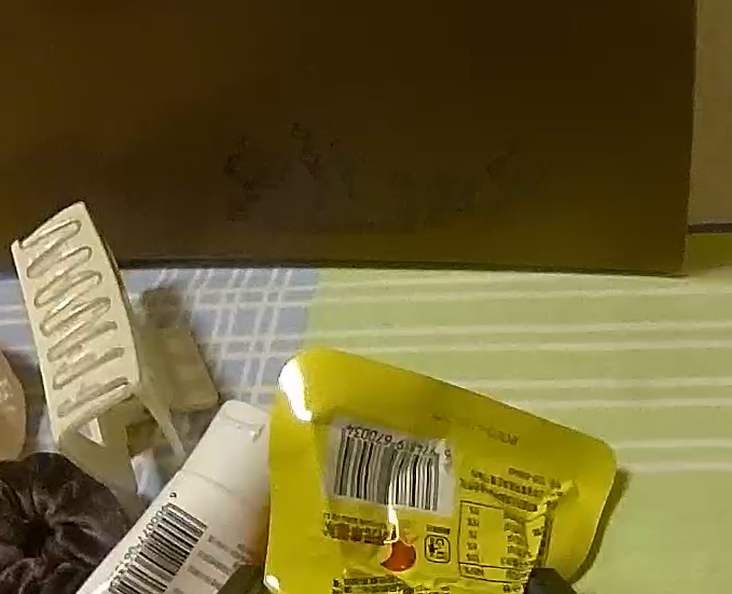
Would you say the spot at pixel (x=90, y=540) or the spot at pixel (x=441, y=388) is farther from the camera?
The spot at pixel (x=90, y=540) sits farther back.

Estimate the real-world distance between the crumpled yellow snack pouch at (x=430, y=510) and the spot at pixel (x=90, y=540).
approx 10.0 cm

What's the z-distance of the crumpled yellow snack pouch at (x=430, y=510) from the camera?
Depth: 13.6 cm.

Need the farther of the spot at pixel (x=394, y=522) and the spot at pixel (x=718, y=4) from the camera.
The spot at pixel (x=718, y=4) is deeper.

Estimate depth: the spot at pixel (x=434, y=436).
I'd say 14.1 cm.

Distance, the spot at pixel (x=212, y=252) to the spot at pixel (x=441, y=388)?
Estimated: 13.4 cm.

